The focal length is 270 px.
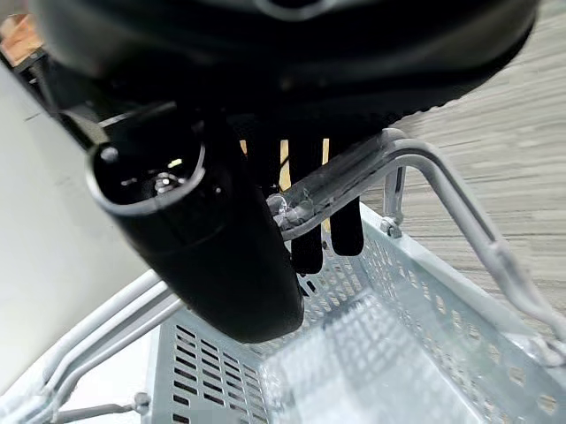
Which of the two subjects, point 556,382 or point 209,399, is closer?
point 556,382

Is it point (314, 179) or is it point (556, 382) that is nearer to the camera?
point (314, 179)

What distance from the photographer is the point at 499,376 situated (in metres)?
0.170

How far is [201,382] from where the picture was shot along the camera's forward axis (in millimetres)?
276

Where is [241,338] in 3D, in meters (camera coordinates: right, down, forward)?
(-0.013, 0.039, 0.087)

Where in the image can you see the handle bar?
[354, 172]

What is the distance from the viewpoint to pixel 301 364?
374 millimetres

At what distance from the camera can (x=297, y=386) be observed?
1.175 ft

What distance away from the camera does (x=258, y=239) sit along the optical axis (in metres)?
0.065

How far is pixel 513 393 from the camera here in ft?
0.534

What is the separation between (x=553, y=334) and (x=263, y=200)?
0.141m

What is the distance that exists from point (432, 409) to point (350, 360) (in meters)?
0.102

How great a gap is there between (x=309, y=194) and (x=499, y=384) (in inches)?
7.72

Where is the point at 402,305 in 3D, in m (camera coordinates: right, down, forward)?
(0.135, 0.095, 0.298)

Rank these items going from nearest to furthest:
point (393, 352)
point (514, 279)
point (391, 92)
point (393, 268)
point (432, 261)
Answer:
point (391, 92) < point (514, 279) < point (432, 261) < point (393, 268) < point (393, 352)

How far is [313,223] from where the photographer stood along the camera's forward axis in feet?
0.328

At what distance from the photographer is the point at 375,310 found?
0.374 m

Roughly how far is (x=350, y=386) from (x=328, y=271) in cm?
14.3
